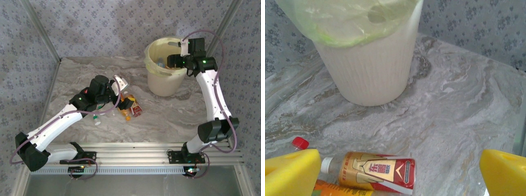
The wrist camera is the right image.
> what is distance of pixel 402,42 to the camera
30.6 centimeters.
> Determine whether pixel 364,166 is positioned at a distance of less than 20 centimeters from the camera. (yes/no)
No.
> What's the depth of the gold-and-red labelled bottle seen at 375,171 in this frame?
28.4 centimeters.
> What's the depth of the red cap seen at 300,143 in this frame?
33.1 centimeters.
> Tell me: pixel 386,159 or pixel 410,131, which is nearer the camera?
Pixel 386,159.
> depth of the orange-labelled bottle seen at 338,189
27.9 centimeters.
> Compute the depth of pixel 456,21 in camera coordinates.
64.0 centimeters.
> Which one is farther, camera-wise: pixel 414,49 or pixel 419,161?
Pixel 414,49.
